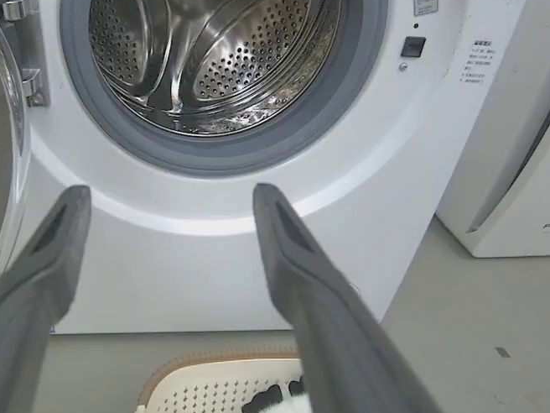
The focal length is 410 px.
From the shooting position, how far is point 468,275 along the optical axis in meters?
0.942

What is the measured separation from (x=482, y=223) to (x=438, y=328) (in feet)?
0.883

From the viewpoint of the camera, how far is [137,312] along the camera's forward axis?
0.600 m

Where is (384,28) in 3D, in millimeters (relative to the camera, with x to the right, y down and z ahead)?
(113, -187, 450)

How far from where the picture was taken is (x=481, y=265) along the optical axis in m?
0.976

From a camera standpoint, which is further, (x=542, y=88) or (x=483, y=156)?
(x=483, y=156)

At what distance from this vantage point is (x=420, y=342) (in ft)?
2.549

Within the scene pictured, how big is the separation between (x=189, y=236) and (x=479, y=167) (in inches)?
26.31

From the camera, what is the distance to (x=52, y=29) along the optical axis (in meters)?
0.362

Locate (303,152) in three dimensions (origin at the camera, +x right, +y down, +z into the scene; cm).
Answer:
(3.2, -6.7, 52.3)

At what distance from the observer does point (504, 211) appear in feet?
2.955

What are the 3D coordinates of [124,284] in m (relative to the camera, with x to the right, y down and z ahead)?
(-0.211, 0.112, 0.558)

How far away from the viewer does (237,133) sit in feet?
1.702

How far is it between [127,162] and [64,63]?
0.135 meters

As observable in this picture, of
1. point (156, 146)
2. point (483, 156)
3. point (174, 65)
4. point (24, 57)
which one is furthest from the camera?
point (483, 156)

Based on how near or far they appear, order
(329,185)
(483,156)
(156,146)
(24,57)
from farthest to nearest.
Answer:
(483,156) → (329,185) → (156,146) → (24,57)

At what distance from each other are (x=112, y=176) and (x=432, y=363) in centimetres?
59.3

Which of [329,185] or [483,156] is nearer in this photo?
[329,185]

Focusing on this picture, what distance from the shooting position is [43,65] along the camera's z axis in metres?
0.373

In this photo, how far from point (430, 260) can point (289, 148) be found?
56.8cm

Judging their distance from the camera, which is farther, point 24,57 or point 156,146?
point 156,146

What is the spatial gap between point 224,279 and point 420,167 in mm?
295

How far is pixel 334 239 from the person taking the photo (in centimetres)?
59.4
